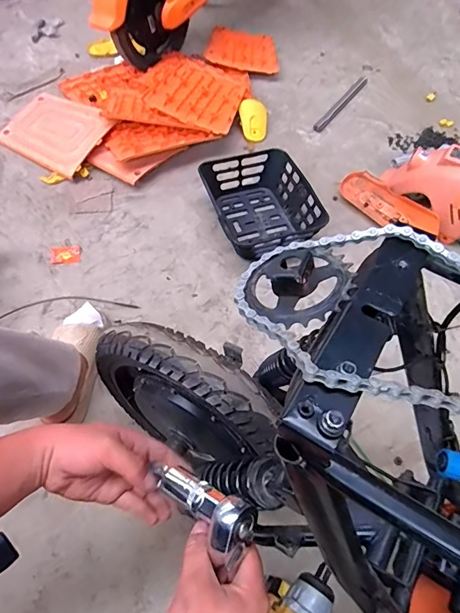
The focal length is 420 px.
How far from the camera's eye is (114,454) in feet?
1.30

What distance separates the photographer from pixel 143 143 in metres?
1.22

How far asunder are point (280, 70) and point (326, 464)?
1627mm

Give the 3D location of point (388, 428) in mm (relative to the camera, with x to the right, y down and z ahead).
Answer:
(327, 253, 861)

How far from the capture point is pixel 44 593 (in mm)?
692

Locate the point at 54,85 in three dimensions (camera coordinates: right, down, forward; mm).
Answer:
(-608, -765, 1440)

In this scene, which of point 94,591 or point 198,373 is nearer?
point 198,373

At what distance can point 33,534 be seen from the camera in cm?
73.1

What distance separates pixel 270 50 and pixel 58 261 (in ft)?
3.96

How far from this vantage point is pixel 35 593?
69.2 centimetres

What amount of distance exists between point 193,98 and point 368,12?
4.091 ft

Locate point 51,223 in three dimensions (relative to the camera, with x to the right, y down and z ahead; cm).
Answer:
(-47.4, -22.1, 110.8)

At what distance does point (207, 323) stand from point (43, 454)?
591 millimetres

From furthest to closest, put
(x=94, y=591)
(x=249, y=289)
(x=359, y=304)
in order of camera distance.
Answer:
(x=94, y=591), (x=249, y=289), (x=359, y=304)

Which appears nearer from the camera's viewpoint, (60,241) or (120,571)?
(120,571)

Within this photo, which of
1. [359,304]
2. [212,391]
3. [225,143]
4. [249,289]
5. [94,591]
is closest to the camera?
[359,304]

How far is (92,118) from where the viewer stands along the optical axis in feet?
4.12

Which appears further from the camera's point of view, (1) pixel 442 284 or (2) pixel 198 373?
(1) pixel 442 284

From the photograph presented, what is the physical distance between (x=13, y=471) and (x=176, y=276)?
2.267 ft

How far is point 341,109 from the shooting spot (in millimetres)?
1449

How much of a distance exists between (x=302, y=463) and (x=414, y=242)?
0.19 m

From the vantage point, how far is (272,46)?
64.25 inches

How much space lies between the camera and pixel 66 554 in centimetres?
72.0
